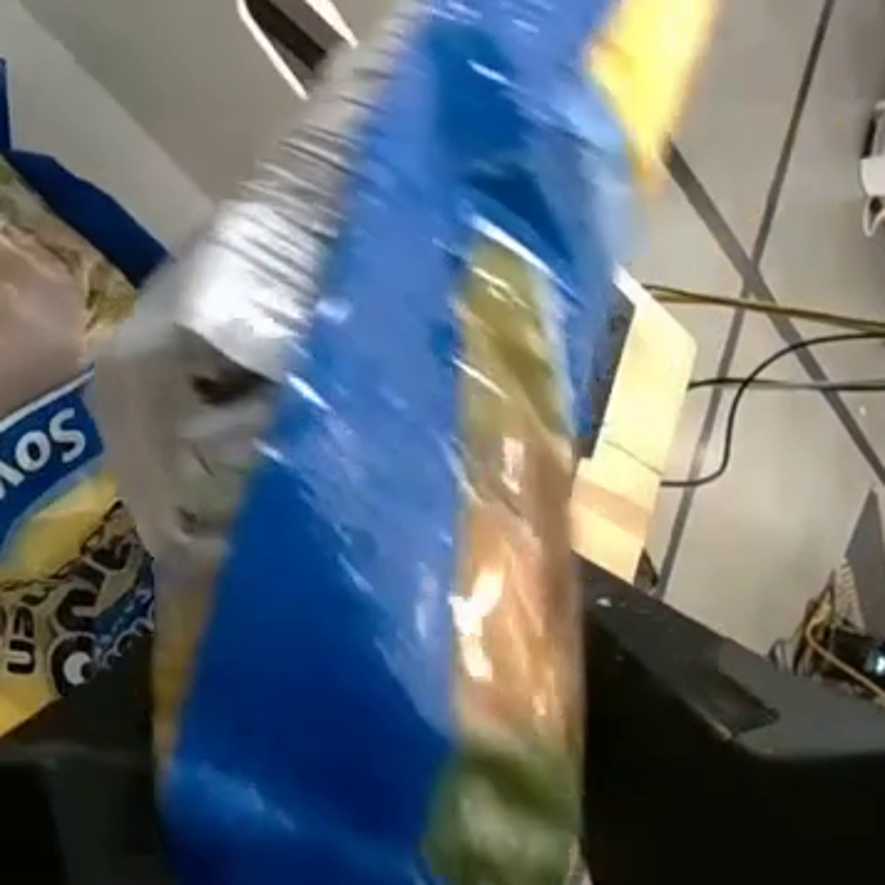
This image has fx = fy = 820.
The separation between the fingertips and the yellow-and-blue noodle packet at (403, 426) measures 0.049 m.
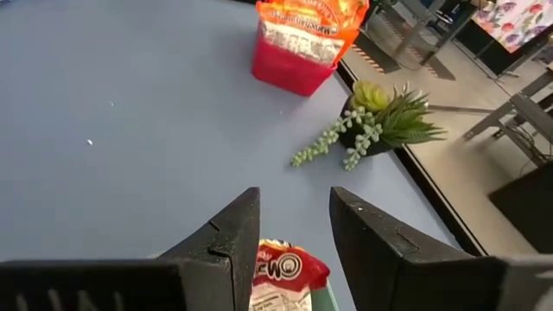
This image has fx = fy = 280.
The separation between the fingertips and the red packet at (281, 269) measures 0.075 m.
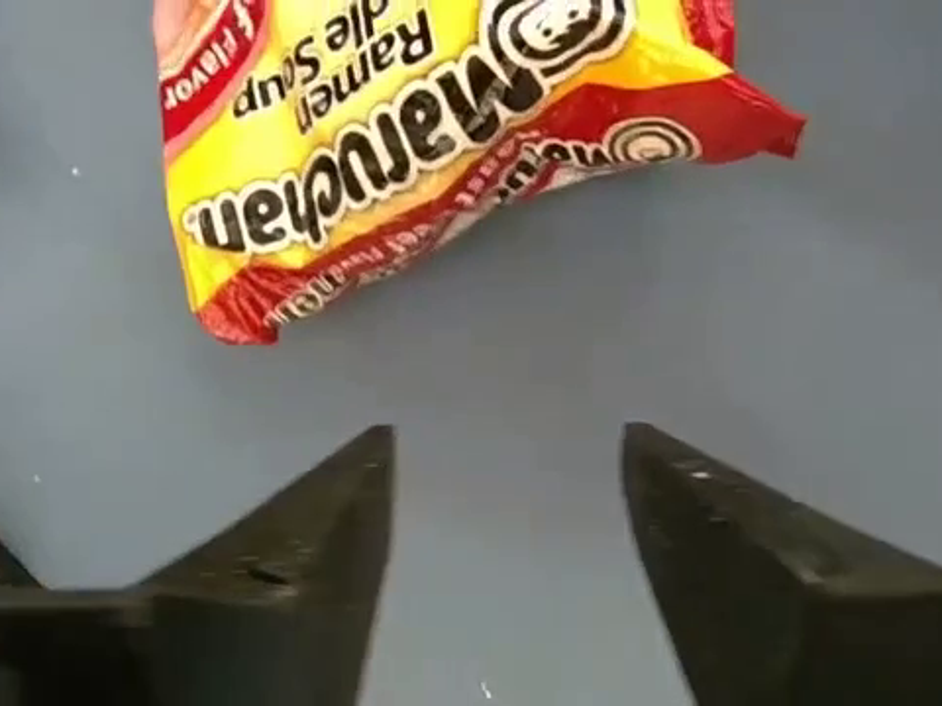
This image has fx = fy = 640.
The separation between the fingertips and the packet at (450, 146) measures 0.054 m.
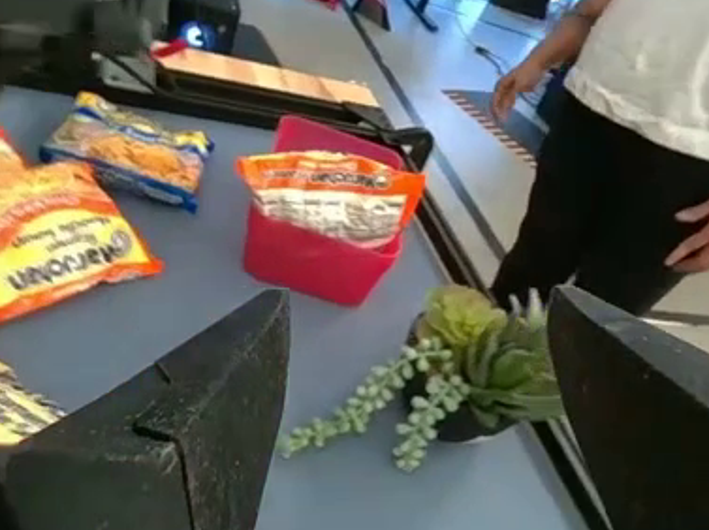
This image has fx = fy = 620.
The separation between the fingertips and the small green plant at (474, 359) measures 0.299 m.
